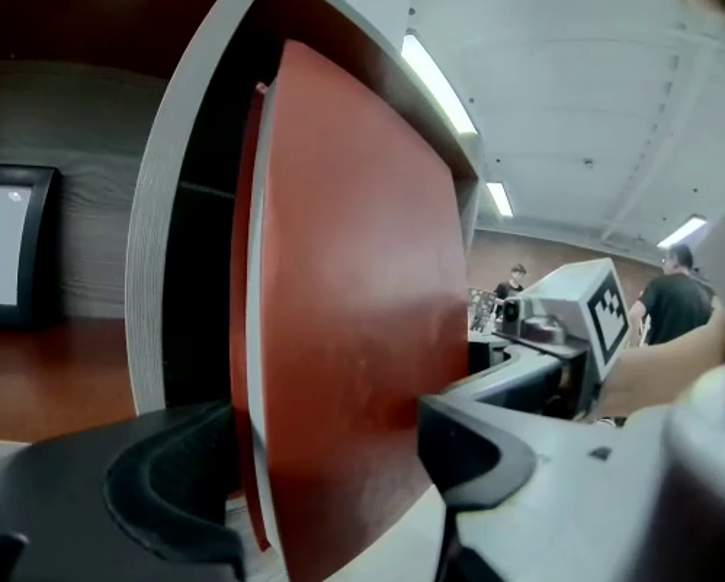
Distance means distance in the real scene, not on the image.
**Question:** What distance separates the spot at pixel (156,371) from the spot at pixel (375,253)? Round it.
**Answer:** About 4 inches

**Question:** What distance separates the spot at pixel (347,191) from the spot at pixel (243,467)? Round it.
**Answer:** About 6 inches

**Question:** What distance separates the spot at pixel (239,408) from the spot at pixel (176,122)? Round it.
**Answer:** About 4 inches

**Question:** how far away is the spot at pixel (375,253) from the camera in this shot
Round it.
**Answer:** About 4 inches

**Question:** For this image, is the camera closer to the spot at pixel (347,191) or not, when compared with the spot at pixel (176,122)? (Y/N)
**Answer:** N

**Question:** What is the distance between the camera and the spot at pixel (241,312)? Round it.
**Answer:** About 3 inches

**Question:** What's the camera's distance to the spot at pixel (156,371)? Round it.
**Answer:** About 2 inches

**Question:** Give me the range from the camera to the spot at pixel (243,467). Round it.
**Answer:** About 3 inches

